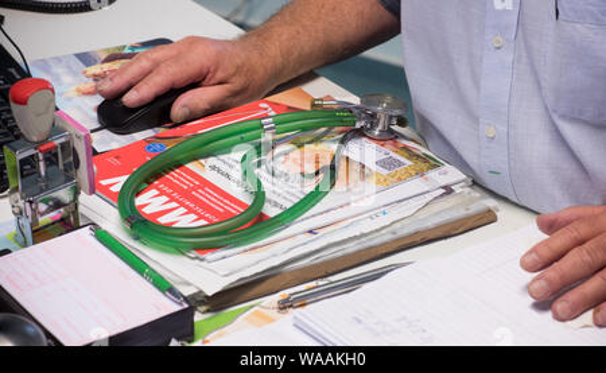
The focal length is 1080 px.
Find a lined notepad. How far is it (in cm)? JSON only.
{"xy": [447, 304], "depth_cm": 86.2}
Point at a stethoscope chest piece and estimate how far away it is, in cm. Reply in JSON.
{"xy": [380, 115], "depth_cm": 106.4}
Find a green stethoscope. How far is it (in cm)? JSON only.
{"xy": [259, 132], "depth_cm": 102.9}
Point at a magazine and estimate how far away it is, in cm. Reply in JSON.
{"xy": [278, 173], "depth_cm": 100.5}
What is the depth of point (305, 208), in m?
0.946
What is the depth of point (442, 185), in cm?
100.2
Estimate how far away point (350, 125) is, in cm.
106.9
